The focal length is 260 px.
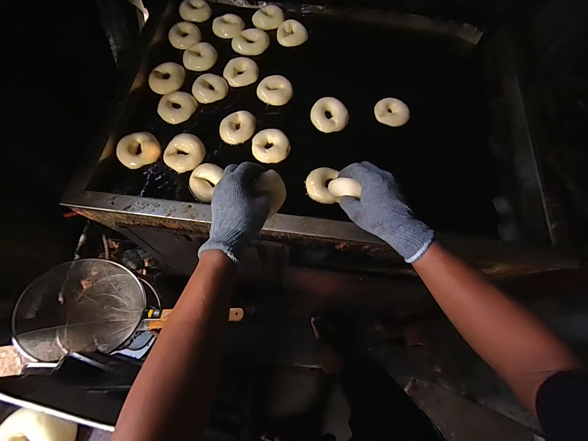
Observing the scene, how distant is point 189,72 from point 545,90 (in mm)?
978

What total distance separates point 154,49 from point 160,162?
382mm

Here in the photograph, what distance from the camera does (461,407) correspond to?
1146mm

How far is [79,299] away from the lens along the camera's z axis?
882mm

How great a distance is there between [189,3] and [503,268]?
1212 millimetres

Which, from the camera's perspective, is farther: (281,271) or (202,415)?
(281,271)

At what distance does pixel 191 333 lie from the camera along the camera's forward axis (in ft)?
0.89

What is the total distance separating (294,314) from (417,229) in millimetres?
947

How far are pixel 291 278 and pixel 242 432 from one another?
32.35 inches

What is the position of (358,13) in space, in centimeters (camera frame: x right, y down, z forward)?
(23.0, -73.3, 93.4)

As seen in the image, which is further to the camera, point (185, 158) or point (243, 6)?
point (243, 6)

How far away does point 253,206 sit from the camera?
366 millimetres

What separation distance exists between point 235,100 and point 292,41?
29.9 cm

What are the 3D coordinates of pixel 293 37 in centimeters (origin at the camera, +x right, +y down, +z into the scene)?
(-0.1, -58.0, 83.7)

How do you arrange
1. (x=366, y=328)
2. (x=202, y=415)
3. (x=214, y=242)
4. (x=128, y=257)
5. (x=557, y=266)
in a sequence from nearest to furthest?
(x=202, y=415), (x=214, y=242), (x=557, y=266), (x=366, y=328), (x=128, y=257)

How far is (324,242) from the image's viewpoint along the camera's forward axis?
57.9 centimetres

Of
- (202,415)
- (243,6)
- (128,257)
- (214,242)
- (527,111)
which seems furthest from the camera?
(128,257)

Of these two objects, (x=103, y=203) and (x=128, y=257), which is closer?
(x=103, y=203)

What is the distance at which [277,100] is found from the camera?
0.74 m

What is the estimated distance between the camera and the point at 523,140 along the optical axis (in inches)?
26.58

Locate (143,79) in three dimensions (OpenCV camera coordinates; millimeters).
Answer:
(-416, -389, 728)

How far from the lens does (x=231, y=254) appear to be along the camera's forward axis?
0.33 meters

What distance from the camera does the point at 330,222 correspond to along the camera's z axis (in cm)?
56.1
